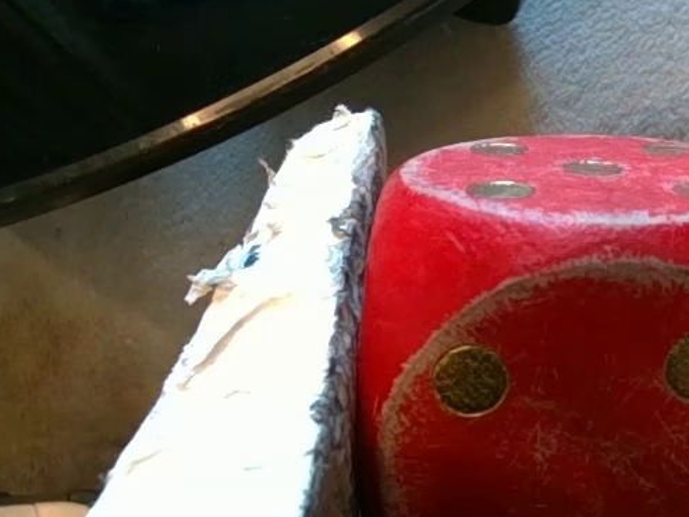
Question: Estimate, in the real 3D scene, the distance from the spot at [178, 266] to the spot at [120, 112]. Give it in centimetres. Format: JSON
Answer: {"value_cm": 48.1}

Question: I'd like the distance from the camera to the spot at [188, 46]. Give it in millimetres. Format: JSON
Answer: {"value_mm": 301}

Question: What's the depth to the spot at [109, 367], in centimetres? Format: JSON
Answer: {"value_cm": 76.2}

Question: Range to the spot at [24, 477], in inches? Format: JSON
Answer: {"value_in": 29.7}

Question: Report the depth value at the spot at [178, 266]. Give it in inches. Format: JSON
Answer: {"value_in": 30.4}

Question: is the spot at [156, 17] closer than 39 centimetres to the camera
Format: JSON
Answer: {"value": true}

